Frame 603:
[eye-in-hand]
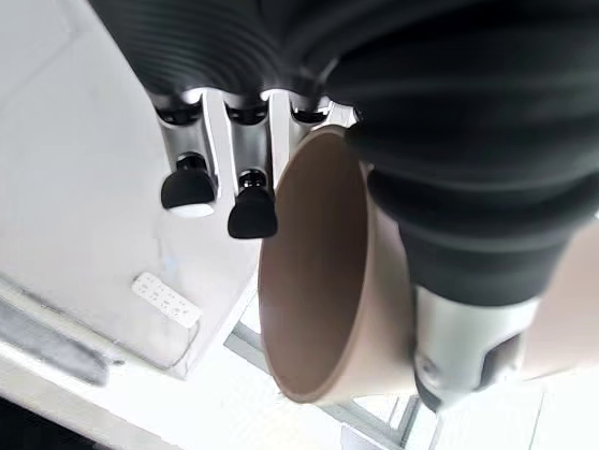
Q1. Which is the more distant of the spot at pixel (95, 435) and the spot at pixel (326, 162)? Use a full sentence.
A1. Checking the spot at pixel (95, 435) against the spot at pixel (326, 162), the farther from the camera turns out to be the spot at pixel (95, 435).

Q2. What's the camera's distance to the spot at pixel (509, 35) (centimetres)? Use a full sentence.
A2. Along the camera's viewing axis, the spot at pixel (509, 35) is 4.5 centimeters out.

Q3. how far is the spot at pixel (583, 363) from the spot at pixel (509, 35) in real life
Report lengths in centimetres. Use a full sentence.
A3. The spot at pixel (583, 363) lies at a distance from the spot at pixel (509, 35) of about 13.0 centimeters.

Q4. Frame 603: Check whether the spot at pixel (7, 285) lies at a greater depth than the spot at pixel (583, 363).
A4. yes

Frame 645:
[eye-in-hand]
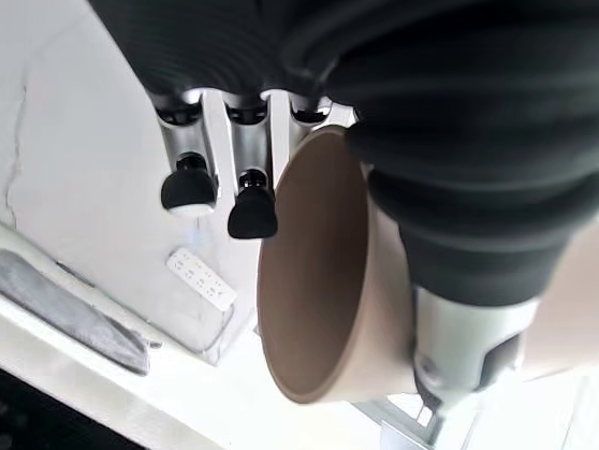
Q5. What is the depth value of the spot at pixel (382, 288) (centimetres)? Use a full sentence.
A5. The estimated depth of the spot at pixel (382, 288) from the camera is 8.7 centimeters.

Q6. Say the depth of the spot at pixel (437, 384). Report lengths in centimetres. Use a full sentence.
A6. From where the picture was taken, the spot at pixel (437, 384) is about 8.8 centimeters away.

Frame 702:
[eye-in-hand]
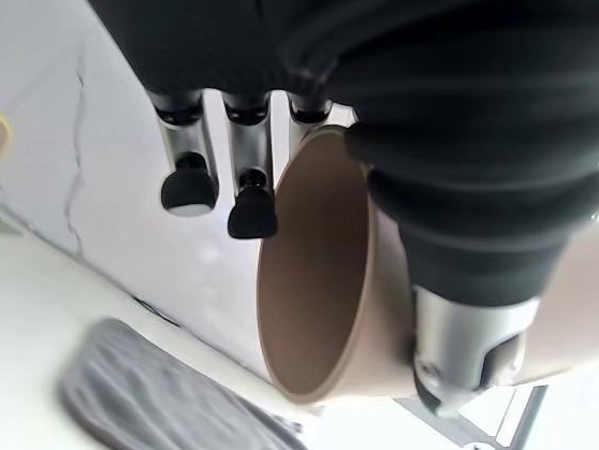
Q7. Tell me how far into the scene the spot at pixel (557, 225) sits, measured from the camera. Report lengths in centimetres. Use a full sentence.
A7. The image puts the spot at pixel (557, 225) at a depth of 5.8 centimeters.

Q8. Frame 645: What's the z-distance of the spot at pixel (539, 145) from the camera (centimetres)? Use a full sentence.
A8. From the lens, the spot at pixel (539, 145) is about 5.0 centimeters away.

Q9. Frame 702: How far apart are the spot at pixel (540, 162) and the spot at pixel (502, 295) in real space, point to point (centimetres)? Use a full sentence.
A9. A straight line from the spot at pixel (540, 162) to the spot at pixel (502, 295) would be 2.9 centimeters long.

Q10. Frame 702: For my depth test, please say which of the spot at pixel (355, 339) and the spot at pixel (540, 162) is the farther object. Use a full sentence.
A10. Of the spot at pixel (355, 339) and the spot at pixel (540, 162), the more remote from the camera is the spot at pixel (355, 339).

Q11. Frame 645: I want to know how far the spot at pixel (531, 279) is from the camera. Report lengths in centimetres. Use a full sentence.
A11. The spot at pixel (531, 279) is at a depth of 6.4 centimeters.

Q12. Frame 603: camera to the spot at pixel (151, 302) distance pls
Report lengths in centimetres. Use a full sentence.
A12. The spot at pixel (151, 302) has a depth from the camera of 95.8 centimeters.

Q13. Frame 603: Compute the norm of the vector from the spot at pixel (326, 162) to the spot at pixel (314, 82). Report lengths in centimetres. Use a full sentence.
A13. The actual distance between the spot at pixel (326, 162) and the spot at pixel (314, 82) is close to 4.8 centimeters.

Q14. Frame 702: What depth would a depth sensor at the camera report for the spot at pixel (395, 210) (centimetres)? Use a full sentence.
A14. The estimated depth of the spot at pixel (395, 210) from the camera is 6.8 centimeters.

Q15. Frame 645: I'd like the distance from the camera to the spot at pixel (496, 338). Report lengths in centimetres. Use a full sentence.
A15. In camera coordinates, the spot at pixel (496, 338) has a depth of 7.4 centimeters.

